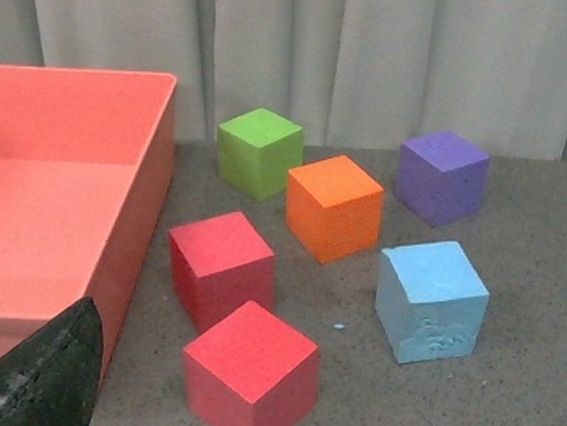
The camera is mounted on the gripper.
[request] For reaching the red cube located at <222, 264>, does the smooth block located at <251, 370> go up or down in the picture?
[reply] up
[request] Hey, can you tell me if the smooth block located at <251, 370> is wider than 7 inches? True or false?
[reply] False
